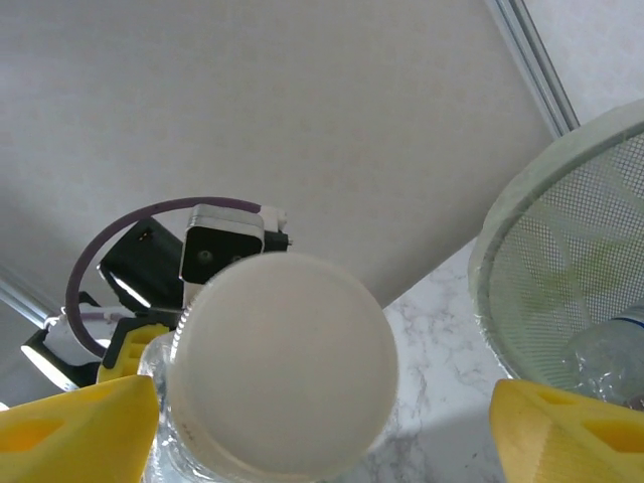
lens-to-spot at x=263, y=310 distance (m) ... 0.091
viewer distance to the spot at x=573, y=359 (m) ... 0.302
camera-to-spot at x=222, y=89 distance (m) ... 0.675
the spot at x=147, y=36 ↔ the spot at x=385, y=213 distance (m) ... 0.525
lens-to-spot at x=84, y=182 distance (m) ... 0.689
